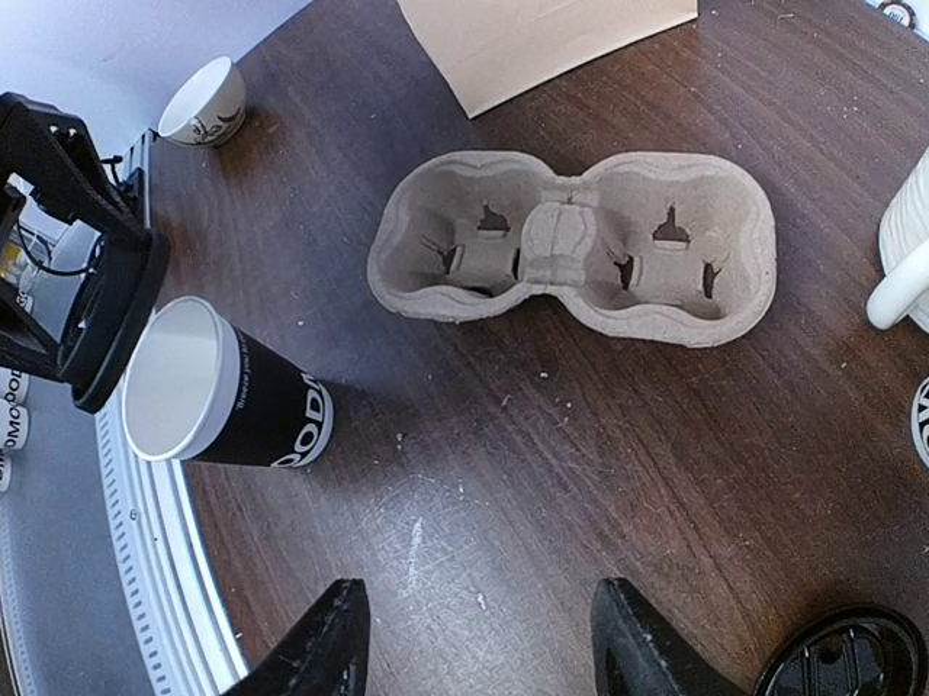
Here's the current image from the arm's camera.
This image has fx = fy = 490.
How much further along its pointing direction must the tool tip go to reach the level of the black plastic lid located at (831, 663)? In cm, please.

1.7 cm

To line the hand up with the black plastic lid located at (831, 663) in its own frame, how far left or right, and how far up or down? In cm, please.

16.3 cm to the right, 10.8 cm down

